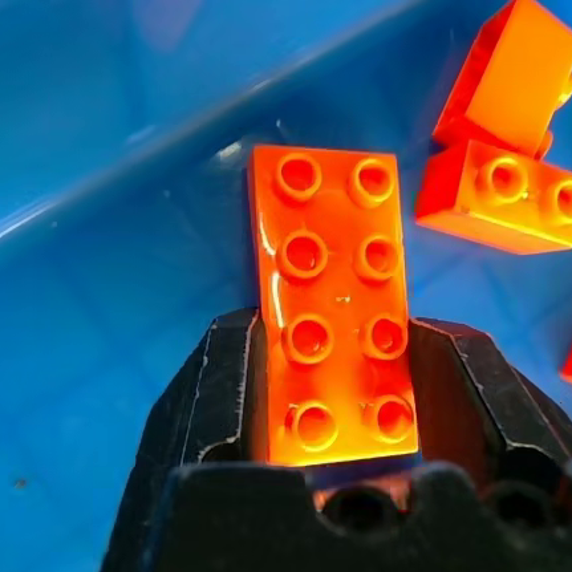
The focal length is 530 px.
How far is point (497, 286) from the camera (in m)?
0.128
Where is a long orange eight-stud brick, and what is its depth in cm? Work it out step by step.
Pixel: (336, 337)
Edge pixels: (331, 148), (338, 460)
Size in the image = √((338 - 331)² + (460 - 148)²) = 312 px
Real size ≈ 6.6 cm
Depth = focal length × real size / size in the image = 530 × 6.6 / 312 = 11.2 cm
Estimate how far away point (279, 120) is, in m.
0.114
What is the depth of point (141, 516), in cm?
6.2
